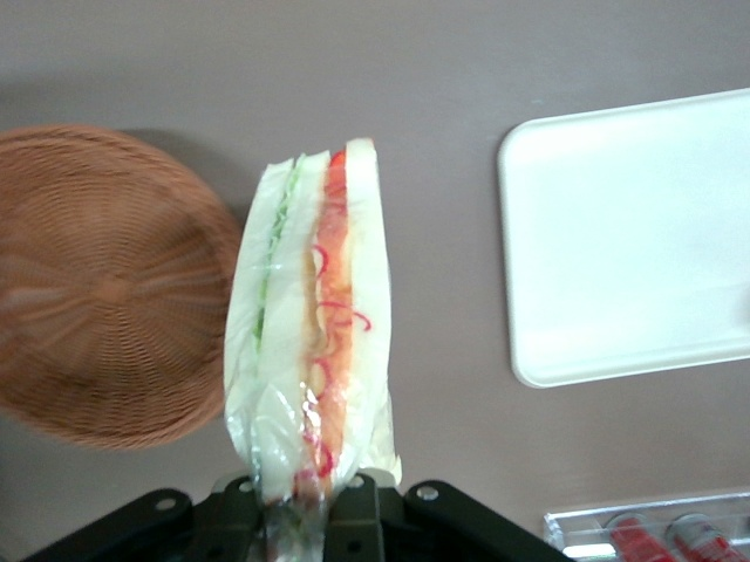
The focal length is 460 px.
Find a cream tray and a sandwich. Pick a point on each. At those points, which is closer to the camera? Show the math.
Cream tray: at (633, 234), depth ≈ 44.2 cm
Sandwich: at (315, 340), depth ≈ 12.0 cm
Comparison: 12.0 < 44.2
Closer to the camera: sandwich
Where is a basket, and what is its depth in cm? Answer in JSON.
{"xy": [101, 287], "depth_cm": 43.1}
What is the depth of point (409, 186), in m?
0.428
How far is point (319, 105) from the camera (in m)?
0.407
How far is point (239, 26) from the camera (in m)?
0.388
